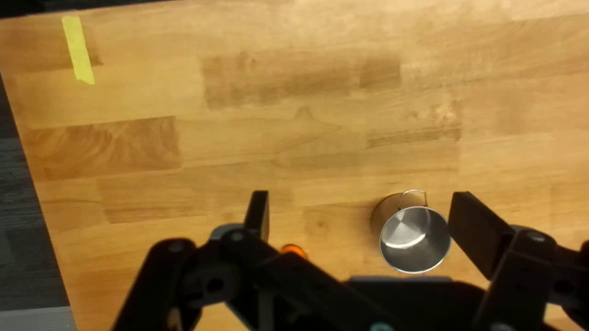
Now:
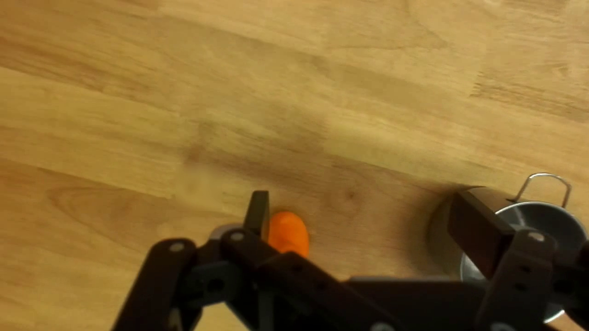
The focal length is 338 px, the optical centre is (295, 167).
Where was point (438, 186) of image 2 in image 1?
[368, 203]
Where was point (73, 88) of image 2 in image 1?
[153, 220]
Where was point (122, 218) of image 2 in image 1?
hidden
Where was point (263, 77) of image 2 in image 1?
[248, 180]
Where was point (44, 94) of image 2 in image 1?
[140, 229]
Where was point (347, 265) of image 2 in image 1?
[334, 261]
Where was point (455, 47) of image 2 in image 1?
[347, 126]
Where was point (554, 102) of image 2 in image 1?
[417, 134]
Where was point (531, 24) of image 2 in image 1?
[385, 97]
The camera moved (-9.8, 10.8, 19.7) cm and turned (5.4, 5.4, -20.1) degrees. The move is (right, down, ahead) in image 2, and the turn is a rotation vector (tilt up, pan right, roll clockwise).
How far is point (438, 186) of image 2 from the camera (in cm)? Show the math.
In image 1: (368, 203)
Lens distortion: small
With the camera's turn undone = (368, 203) rotated by (-5.4, -5.4, 20.1) degrees = (315, 252)
Parallax in x = 315 − 438 = -123 px
Pixels from centre = 315 − 295 = 20 px
Depth = (focal length × move right − pixels from centre × move ahead) / parallax = (338 × (-9.8) − 20 × 19.7) / (-123) = (-3312.4 − 394) / (-123) = -3706.4 / (-123) = 30.1 cm
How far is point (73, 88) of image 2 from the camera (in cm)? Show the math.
In image 1: (153, 220)
Lens distortion: small
With the camera's turn undone = (153, 220) rotated by (-5.4, -5.4, 20.1) degrees = (96, 194)
Parallax in y = 194 − 88 = 106 px
Pixels from centre = 194 − 167 = 27 px
Depth = (focal length × move down − pixels from centre × move ahead) / parallax = (338 × 10.8 − 27 × 19.7) / 106 = (3650.4 − 531.9) / 106 = 3118.5 / 106 = 29.4 cm
